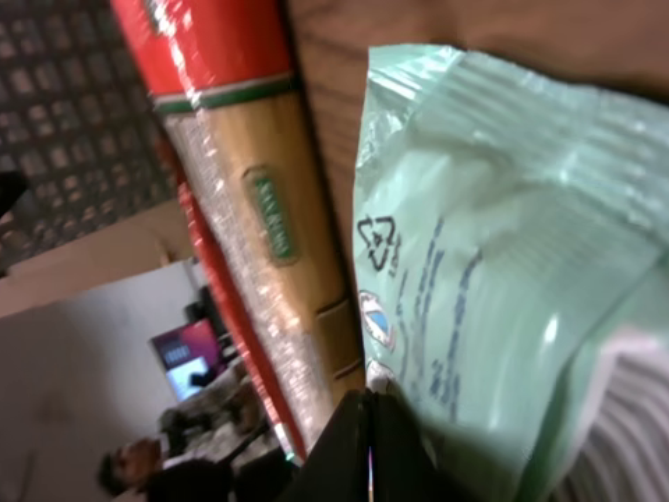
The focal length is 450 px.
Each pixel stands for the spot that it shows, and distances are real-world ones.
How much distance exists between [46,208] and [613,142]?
1.851 feet

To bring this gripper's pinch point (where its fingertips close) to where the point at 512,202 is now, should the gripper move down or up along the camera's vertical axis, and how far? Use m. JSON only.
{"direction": "up", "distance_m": 0.041}

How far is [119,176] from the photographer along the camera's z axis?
1.715 feet

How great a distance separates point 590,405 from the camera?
0.05m

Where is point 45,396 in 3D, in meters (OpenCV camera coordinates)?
(-2.353, 1.192, 3.889)

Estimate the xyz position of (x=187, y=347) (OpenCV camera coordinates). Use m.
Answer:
(-1.096, 0.730, 3.506)

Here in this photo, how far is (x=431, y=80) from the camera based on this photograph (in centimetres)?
7.4

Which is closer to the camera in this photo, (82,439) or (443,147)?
(443,147)

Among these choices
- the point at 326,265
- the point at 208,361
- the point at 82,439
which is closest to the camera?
the point at 326,265

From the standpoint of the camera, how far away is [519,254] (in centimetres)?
6.0

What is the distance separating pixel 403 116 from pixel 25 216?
0.53 m

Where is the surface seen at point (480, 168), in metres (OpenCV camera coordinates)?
(0.022, -0.013, 0.067)

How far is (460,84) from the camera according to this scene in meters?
0.07

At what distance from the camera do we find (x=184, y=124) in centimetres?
14.3

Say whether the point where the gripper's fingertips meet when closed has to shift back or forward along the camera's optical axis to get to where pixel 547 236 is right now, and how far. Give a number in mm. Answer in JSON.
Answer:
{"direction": "back", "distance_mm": 38}

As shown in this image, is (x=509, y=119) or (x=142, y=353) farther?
(x=142, y=353)

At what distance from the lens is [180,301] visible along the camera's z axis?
13.791 ft

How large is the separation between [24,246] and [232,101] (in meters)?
0.49

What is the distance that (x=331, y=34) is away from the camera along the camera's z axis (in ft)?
0.35

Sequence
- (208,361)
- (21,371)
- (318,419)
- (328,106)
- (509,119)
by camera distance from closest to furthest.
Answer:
(509,119) → (328,106) → (318,419) → (208,361) → (21,371)

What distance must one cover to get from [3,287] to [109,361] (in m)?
3.48

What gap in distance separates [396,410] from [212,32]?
0.345ft

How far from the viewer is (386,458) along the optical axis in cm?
6.5

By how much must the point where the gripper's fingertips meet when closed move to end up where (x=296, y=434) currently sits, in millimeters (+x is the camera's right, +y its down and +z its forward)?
(-25, 47, 108)

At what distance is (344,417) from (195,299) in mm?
4351

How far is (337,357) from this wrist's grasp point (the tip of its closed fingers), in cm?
7.5

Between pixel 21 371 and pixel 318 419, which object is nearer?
pixel 318 419
